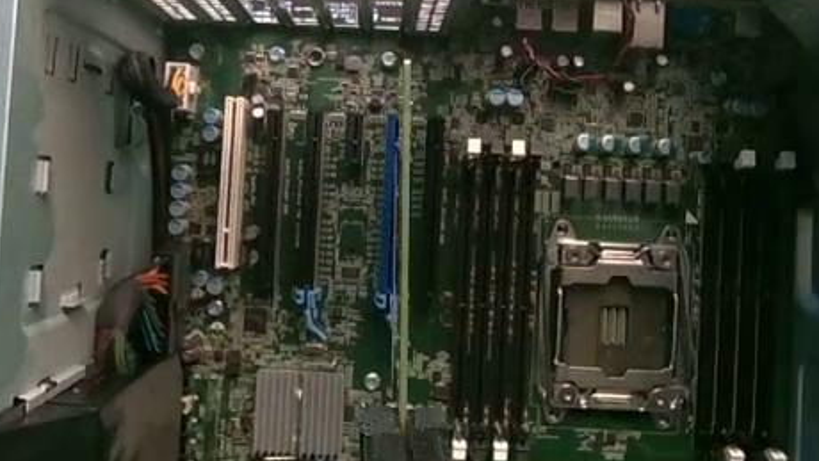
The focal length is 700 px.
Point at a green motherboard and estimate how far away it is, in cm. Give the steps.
Pixel: (570, 155)
Endpoints: (189, 281), (780, 281)
Span in pixels = 780 − 189 = 591 px
Actual span ≈ 30.2 cm
Distance = focal length × actual span ÷ span in pixels = 700 × 30.2 ÷ 591 = 35.8 cm
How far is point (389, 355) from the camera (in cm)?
35.9
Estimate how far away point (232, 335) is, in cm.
36.1
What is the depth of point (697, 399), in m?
0.354
